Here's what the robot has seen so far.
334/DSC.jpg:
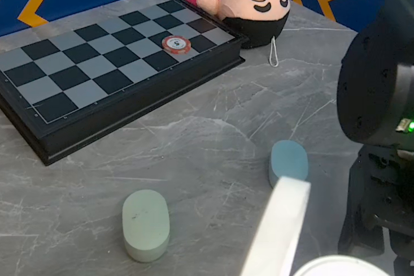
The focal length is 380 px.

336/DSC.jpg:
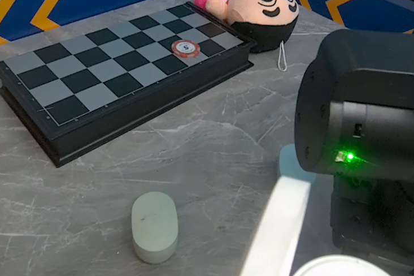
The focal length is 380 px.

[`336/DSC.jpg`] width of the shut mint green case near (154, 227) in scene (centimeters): 4.1
